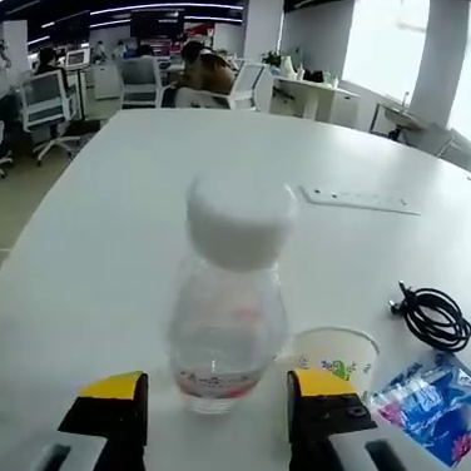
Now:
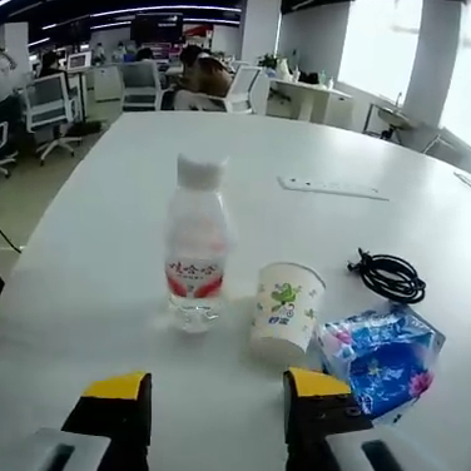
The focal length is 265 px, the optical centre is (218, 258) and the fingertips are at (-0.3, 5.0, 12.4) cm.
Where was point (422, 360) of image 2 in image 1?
[468, 421]
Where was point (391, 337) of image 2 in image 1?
[441, 402]
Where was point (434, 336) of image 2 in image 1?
out of view
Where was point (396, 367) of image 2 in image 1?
[441, 432]
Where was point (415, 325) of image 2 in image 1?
[462, 380]
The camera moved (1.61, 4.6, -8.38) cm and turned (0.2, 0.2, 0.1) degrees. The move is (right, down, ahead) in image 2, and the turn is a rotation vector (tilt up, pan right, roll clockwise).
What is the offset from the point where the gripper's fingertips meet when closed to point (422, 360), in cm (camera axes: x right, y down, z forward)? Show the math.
Match in image 1: (468, 421)
Lens distortion: too large to triangulate
Depth by eye: about 21.4 cm
Right of the camera: about 22.8 cm
Down from the camera: about 11.3 cm
From the fingertips = (right, down, depth) - fingertips = (22.8, 11.3, 21.4) - (-0.3, 5.0, 12.4) = (23.1, 6.3, 9.0) cm
Would the fingertips close on that exact spot? no
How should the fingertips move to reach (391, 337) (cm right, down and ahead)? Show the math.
Match in image 1: (441, 402)
Lens distortion: too large to triangulate
Depth by eye: about 22.3 cm
Right of the camera: about 17.9 cm
Down from the camera: about 8.2 cm
From the fingertips = (right, down, depth) - fingertips = (17.9, 8.2, 22.3) - (-0.3, 5.0, 12.4) = (18.2, 3.2, 9.9) cm
Would the fingertips close on that exact spot? no
